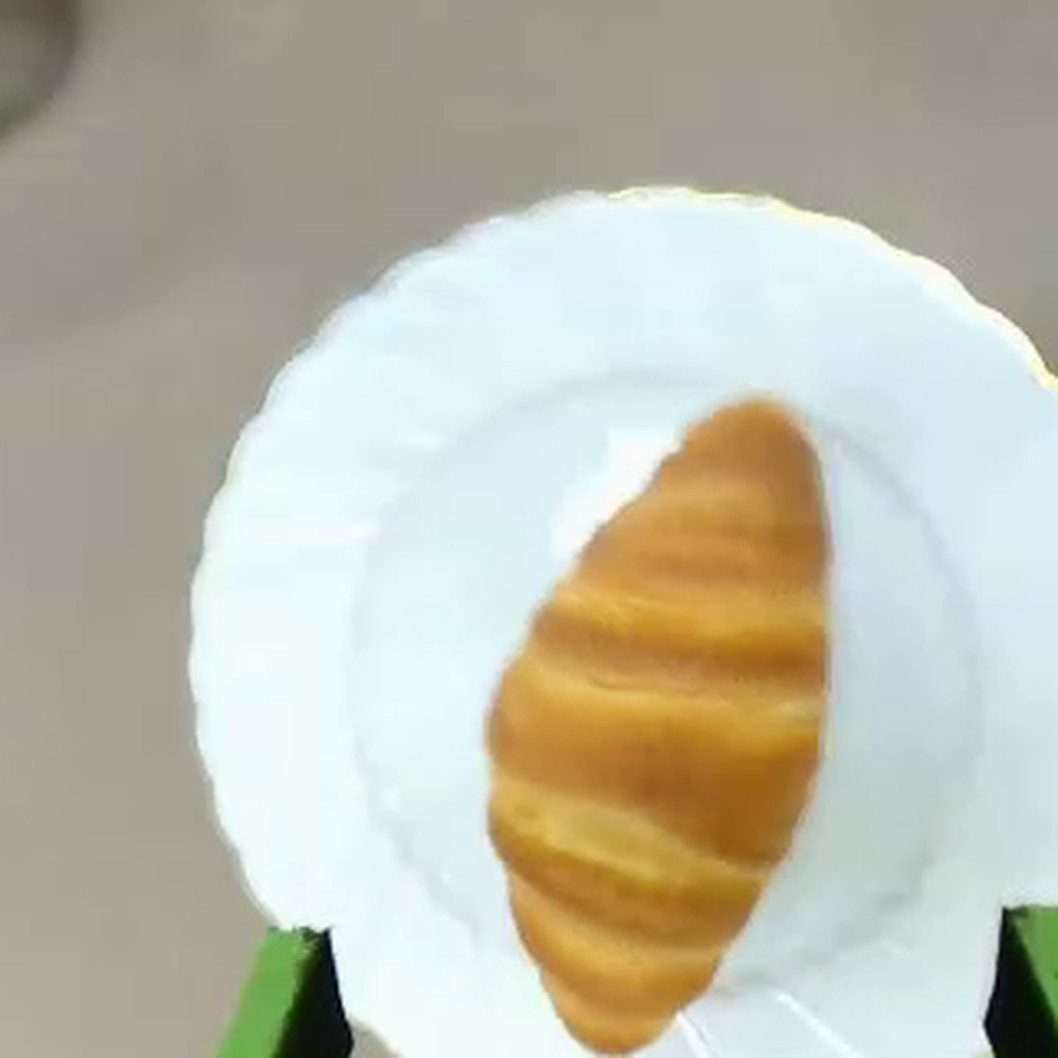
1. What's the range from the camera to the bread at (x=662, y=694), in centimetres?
22.2
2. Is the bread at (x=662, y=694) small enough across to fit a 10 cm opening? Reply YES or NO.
YES.
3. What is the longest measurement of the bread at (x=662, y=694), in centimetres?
12.2
